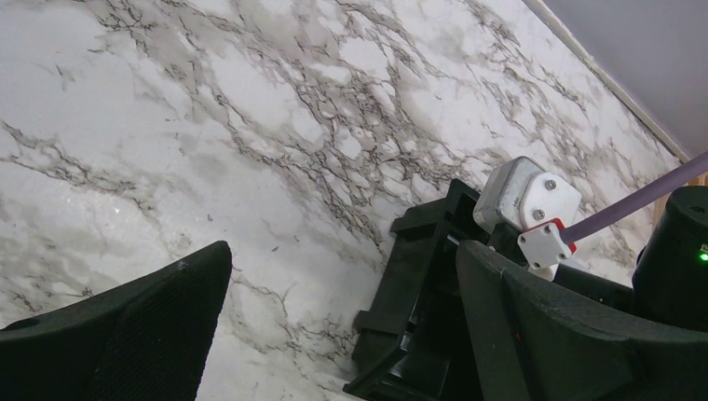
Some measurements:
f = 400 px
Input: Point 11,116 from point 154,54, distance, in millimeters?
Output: ~100 millimeters
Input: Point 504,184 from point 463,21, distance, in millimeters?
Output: ~339 millimeters
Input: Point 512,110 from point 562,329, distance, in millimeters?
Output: ~467 millimeters
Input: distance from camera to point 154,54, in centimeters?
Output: It's roughly 30.9 centimeters from the lens.
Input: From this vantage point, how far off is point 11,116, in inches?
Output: I'd estimate 10.3 inches.
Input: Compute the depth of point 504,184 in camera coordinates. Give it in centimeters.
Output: It's 21.4 centimeters away.
